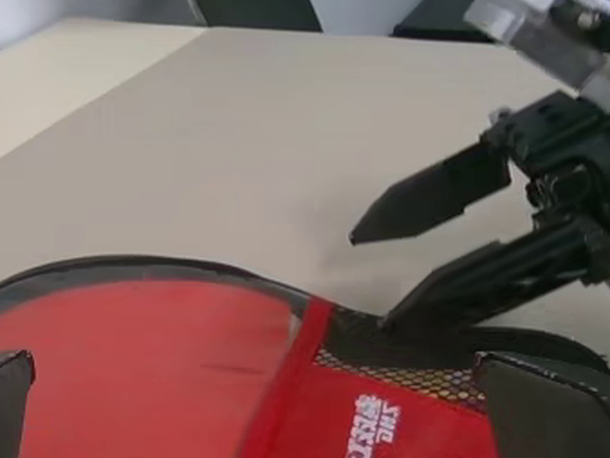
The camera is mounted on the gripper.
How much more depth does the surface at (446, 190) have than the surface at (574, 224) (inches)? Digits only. 2.8
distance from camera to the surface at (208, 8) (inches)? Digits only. 33.7
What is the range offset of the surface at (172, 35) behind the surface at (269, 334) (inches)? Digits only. 19.7
